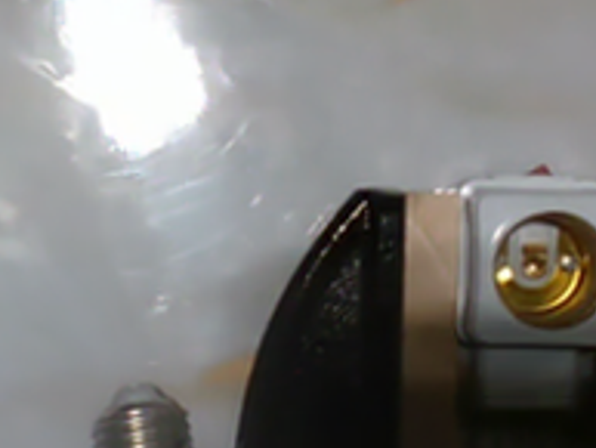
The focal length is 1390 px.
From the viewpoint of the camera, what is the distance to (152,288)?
386mm

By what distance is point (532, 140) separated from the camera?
1.290ft

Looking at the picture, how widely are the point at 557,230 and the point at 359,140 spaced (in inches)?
2.38

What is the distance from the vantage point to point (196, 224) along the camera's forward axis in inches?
15.23

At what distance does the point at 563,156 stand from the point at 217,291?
10.4cm

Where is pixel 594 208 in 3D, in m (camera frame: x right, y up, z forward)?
(0.074, 0.004, 0.352)

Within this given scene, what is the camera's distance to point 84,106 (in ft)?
1.260

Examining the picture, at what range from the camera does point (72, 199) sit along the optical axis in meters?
0.384

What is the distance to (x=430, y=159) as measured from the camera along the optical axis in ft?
1.284

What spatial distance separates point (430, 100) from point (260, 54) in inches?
1.93

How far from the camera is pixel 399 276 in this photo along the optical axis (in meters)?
0.370

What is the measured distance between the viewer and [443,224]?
1.201 ft

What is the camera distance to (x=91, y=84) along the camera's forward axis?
0.384 meters

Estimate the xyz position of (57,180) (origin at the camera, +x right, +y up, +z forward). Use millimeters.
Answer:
(-67, 12, 384)

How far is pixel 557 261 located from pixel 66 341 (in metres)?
0.135

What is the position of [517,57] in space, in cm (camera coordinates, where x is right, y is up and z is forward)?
(6.1, 4.7, 39.2)

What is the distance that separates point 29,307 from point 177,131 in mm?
64
